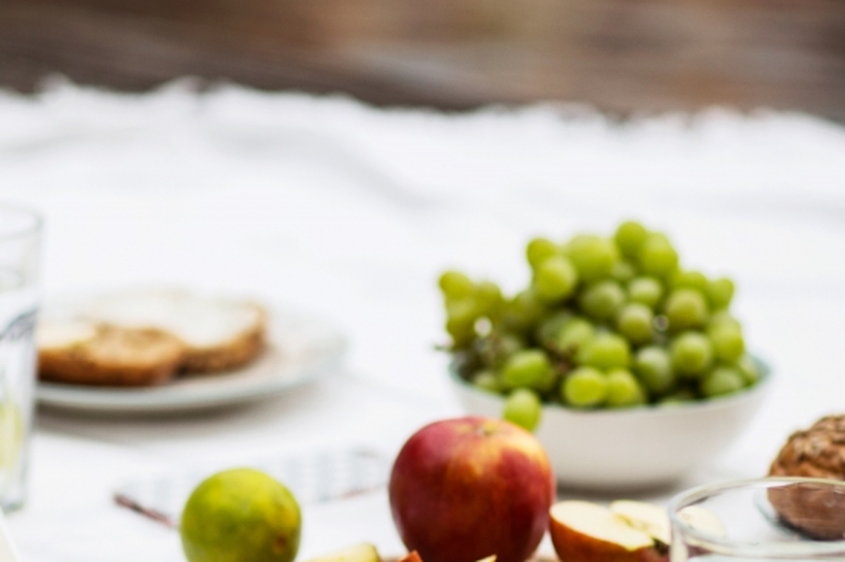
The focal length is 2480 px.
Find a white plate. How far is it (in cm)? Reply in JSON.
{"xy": [250, 381], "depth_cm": 134.6}
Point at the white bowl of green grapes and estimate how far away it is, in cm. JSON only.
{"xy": [607, 360], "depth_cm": 115.0}
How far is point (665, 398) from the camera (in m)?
1.18
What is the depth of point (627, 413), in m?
1.15
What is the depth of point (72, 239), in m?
1.84
